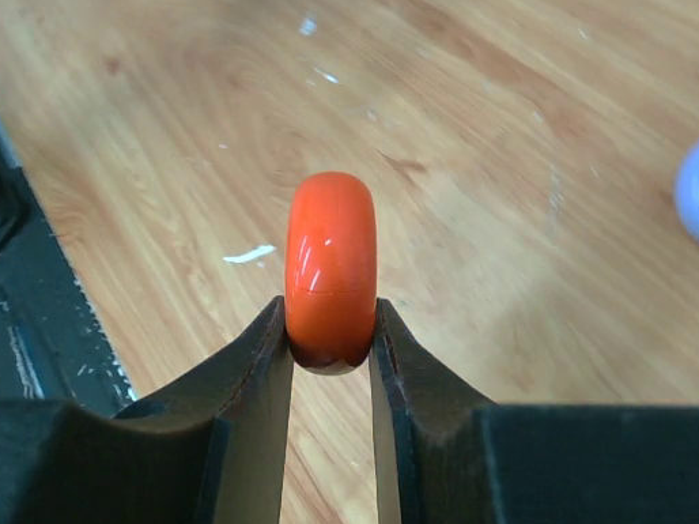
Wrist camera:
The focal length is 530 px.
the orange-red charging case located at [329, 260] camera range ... 109 millimeters.
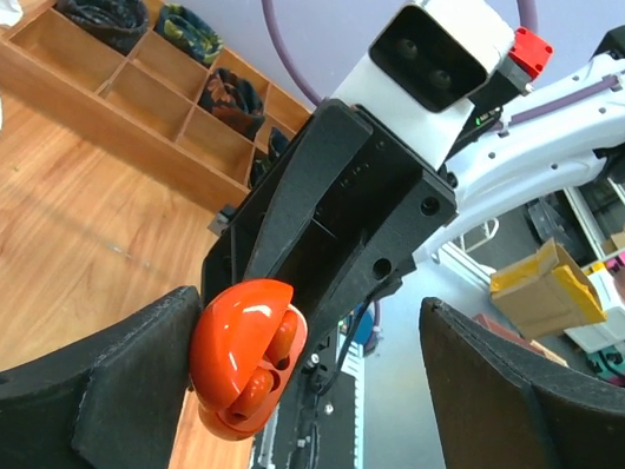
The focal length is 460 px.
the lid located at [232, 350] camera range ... 126 millimeters.
